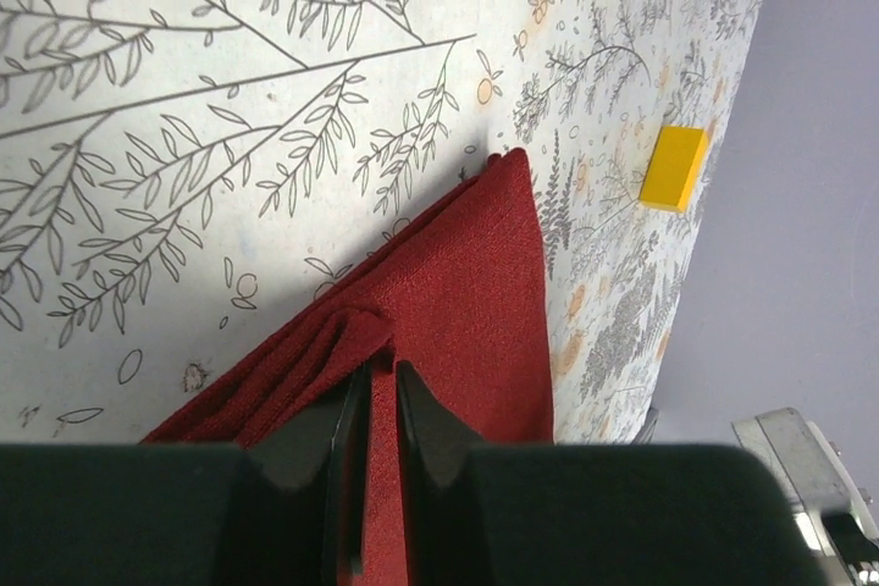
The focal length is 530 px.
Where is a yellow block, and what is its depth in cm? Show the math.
Location: (680, 147)
Opposite edges: (661, 209), (687, 128)
Span in the image = √((687 - 661)² + (209 - 128)²) = 85 px
Physical span ≈ 5.3 cm
Distance from the camera = focal length × physical span / span in the image = 530 × 5.3 / 85 = 33.0 cm
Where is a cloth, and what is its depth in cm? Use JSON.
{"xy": [436, 305], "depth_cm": 16.8}
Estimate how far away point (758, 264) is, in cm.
58.5
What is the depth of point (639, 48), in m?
0.269
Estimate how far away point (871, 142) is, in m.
0.496
